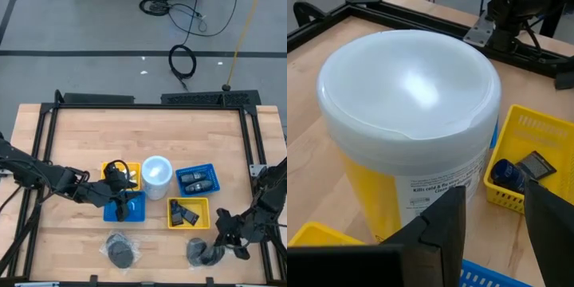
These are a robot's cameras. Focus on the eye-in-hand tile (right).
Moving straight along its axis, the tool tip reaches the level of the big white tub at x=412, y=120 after 26 mm.
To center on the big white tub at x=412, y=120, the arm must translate left.
